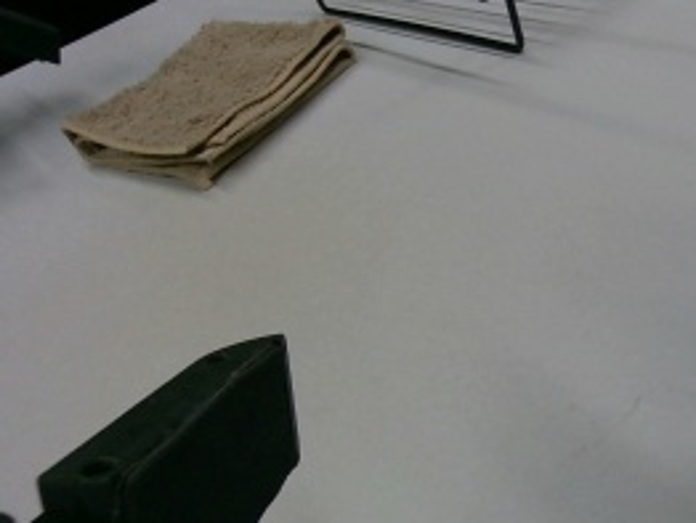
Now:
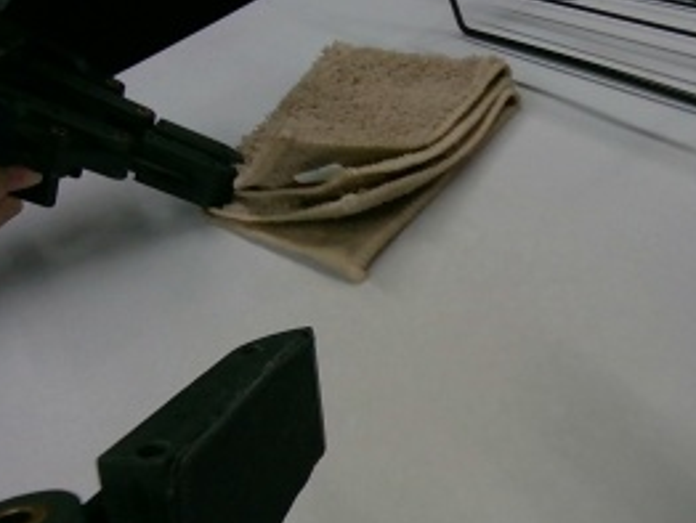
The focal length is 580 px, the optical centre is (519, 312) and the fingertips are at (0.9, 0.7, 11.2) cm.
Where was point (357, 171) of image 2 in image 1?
[211, 111]
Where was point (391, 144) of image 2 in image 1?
[242, 88]
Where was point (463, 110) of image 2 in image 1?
[300, 59]
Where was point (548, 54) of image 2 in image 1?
[383, 21]
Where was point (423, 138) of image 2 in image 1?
[268, 82]
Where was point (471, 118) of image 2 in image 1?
[308, 66]
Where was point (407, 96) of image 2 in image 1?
[262, 54]
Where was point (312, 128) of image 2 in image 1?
[181, 81]
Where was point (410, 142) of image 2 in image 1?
[257, 85]
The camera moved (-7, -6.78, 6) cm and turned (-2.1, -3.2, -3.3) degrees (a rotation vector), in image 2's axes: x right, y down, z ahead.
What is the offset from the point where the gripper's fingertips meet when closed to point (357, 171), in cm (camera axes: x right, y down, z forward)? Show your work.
In image 1: (211, 111)
Lens distortion: small
Without the rotation = (211, 111) rotated by (2.1, 3.2, 3.3) degrees = (260, 76)
Shift in x = 260 - 357 = -97 px
Pixels from centre = 260 - 519 = -259 px
Depth = (focal length * move right - pixels from centre * move ahead) / shift = (580 * (-7) - (-259) * 6) / (-97) = (-4060 - (-1554)) / (-97) = -2506 / (-97) = 25.8 cm
Right of the camera = (x - centre x) * depth / focal length = (357 - 519) * 25.8 / 580 = -7.2 cm
Down from the camera = (y - centre y) * depth / focal length = (171 - 312) * 25.8 / 580 = -6.3 cm
From the fingertips = (right, down, depth) - fingertips = (-7.2, -6.3, 25.8) - (0.9, 0.7, 11.2) = (-8.1, -7.0, 14.6) cm
Between the fingers? no
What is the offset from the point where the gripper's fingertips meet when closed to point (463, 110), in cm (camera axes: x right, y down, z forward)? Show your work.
In image 1: (300, 59)
Lens distortion: small
Without the rotation = (300, 59) rotated by (2.1, 3.2, 3.3) degrees = (348, 27)
Shift in x = 348 - 463 = -115 px
Pixels from centre = 348 - 519 = -171 px
Depth = (focal length * move right - pixels from centre * move ahead) / shift = (580 * (-7) - (-171) * 6) / (-115) = (-4060 - (-1026)) / (-115) = -3034 / (-115) = 26.4 cm
Right of the camera ≈ -2.6 cm
Down from the camera ≈ -9.3 cm
From the fingertips = (right, down, depth) - fingertips = (-2.6, -9.3, 26.4) - (0.9, 0.7, 11.2) = (-3.5, -10.0, 15.2) cm
Between the fingers? no
